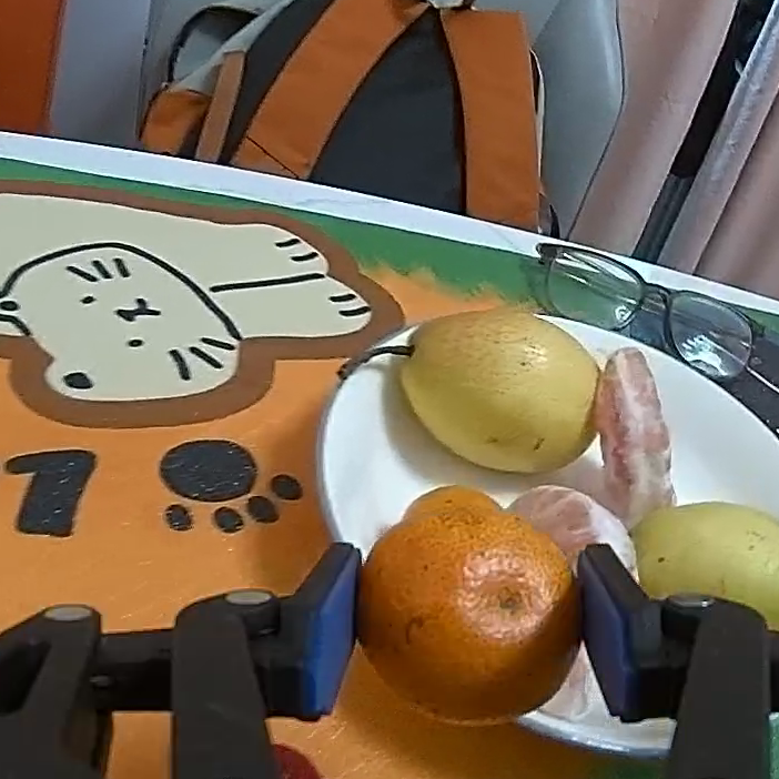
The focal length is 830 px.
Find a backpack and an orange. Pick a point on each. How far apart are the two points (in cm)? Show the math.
Backpack: pixel (372, 89), depth ≈ 68.2 cm
Orange: pixel (465, 599), depth ≈ 13.1 cm
Gap across the image ≈ 28.9 cm
Depth gap = 68.2 - 13.1 = 55.1 cm
Total distance = √(gap across the image² + depth gap²) = √(28.9² + 55.1²) = 62.2 cm
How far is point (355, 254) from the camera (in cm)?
43.9
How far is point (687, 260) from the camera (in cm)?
178.7
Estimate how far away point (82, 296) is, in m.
0.350
